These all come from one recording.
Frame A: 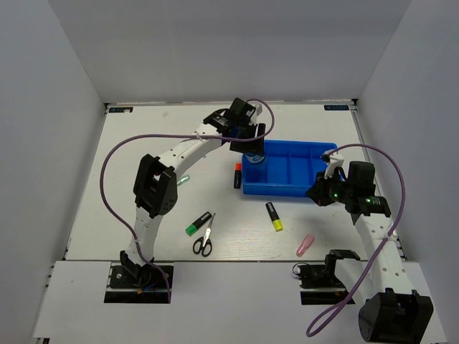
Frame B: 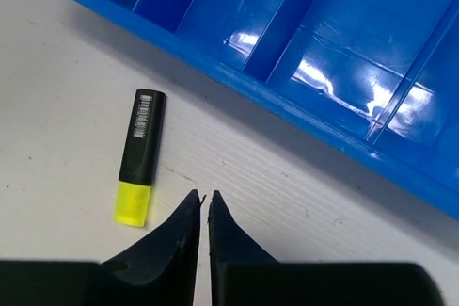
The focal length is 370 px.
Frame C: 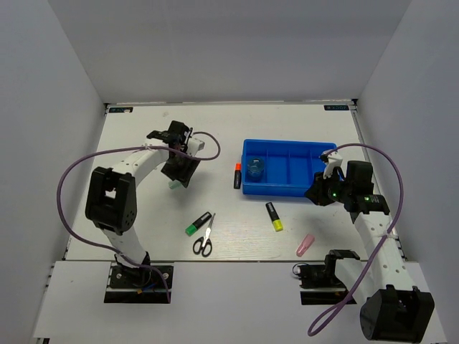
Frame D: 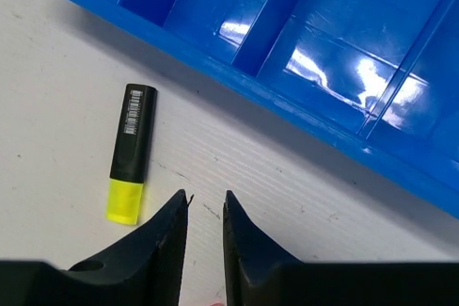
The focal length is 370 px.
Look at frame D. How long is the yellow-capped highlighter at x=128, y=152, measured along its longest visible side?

~105 millimetres

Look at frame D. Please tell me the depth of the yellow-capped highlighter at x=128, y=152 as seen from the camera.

~271 millimetres

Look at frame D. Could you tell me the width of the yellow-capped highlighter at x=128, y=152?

~26 millimetres

